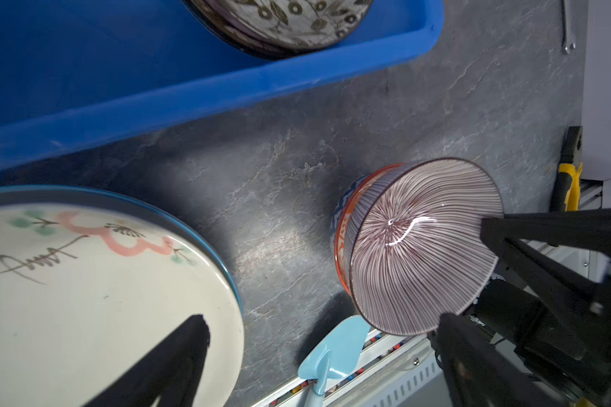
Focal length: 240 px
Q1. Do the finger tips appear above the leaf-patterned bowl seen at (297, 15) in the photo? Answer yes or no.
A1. No

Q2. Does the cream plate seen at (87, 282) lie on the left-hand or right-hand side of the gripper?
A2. Left

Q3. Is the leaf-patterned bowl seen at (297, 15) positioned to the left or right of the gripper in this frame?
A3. Left

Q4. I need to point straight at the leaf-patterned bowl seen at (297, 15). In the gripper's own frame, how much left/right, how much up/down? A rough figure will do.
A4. 1 centimetre left / 11 centimetres up

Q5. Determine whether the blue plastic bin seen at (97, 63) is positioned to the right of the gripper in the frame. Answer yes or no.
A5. No

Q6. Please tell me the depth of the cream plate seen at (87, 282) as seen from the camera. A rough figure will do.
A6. About 15 centimetres

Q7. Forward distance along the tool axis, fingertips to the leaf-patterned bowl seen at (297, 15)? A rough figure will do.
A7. About 12 centimetres

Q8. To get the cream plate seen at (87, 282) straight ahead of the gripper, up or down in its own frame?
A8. Down

